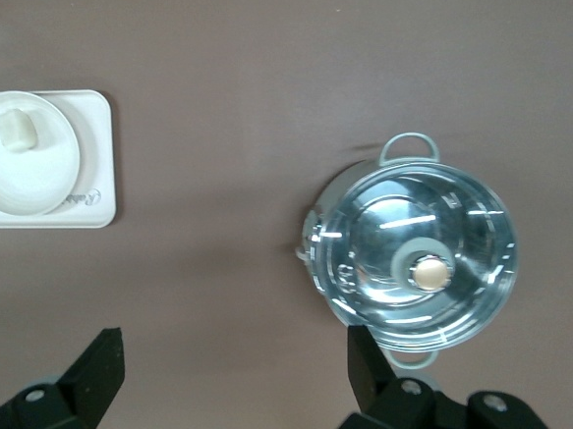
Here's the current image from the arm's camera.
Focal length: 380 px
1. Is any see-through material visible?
Yes, there is a clear lid in view.
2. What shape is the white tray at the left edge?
It looks rectangular with rounded corners.
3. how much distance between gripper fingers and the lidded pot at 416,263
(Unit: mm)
315 millimetres.
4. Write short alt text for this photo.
A pot with a clear lid and a white dish on a tray rest on a plain brown surface, with black gripper fingers at the bottom.
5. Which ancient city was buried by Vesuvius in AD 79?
Pompeii
